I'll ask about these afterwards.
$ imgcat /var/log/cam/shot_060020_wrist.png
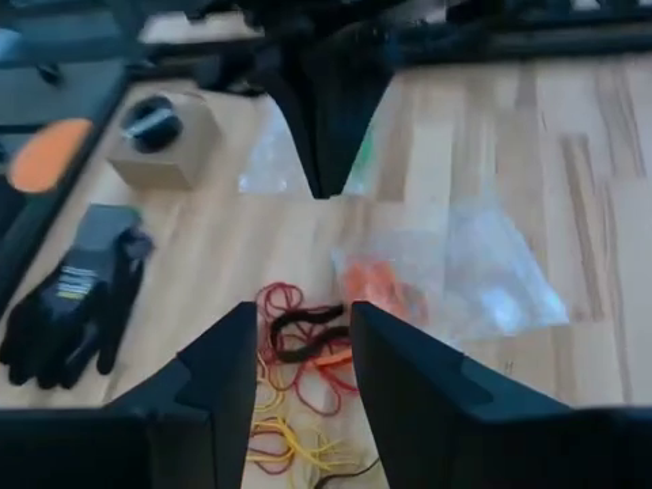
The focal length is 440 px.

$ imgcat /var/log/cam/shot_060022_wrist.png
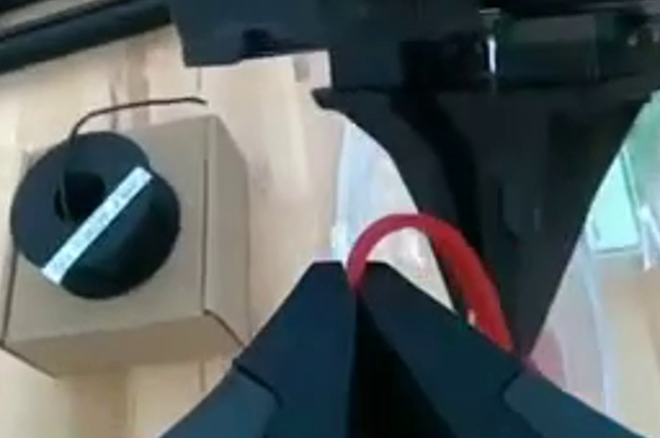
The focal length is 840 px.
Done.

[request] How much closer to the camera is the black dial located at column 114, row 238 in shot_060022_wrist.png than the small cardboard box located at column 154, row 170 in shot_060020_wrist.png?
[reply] 20.0 centimetres
